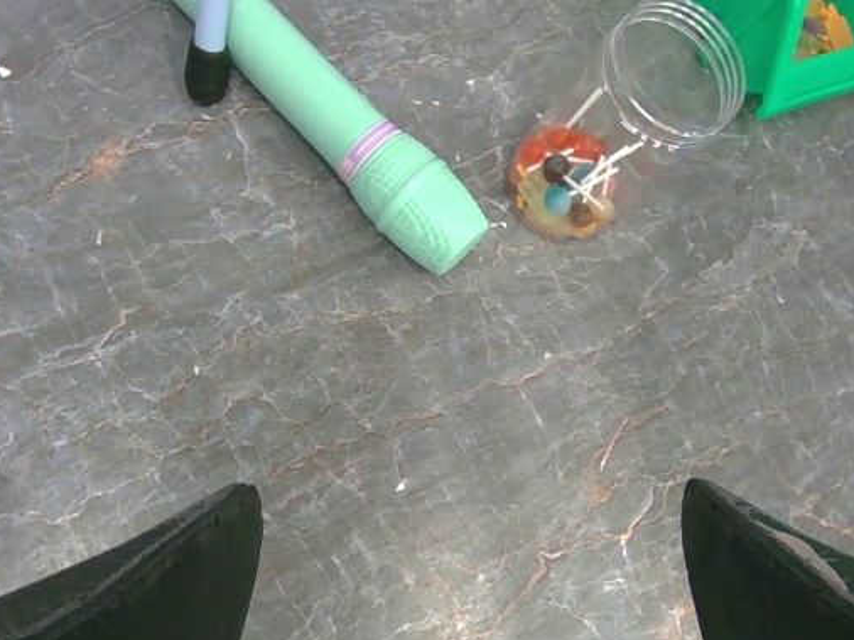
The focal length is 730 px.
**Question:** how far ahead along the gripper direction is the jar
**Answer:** Approx. 21.5 cm

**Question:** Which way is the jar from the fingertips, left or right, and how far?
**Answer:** Right by 7.9 cm

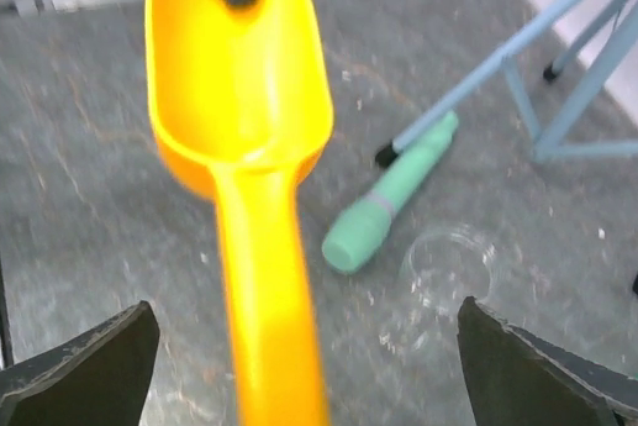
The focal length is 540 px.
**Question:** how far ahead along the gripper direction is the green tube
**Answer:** Approx. 21.4 cm

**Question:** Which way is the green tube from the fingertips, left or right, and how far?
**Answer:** Right by 3.8 cm

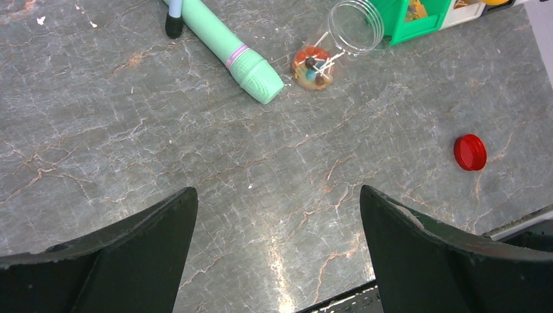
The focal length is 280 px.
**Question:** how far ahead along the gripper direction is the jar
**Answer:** Approx. 21.2 cm

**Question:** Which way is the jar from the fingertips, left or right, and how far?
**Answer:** Right by 7.6 cm

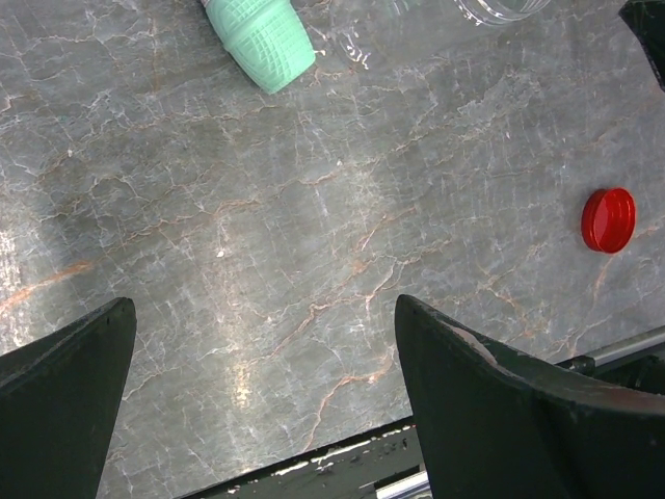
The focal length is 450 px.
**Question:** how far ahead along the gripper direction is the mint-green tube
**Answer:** Approx. 16.5 cm

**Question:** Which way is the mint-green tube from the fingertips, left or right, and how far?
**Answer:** Left by 0.3 cm

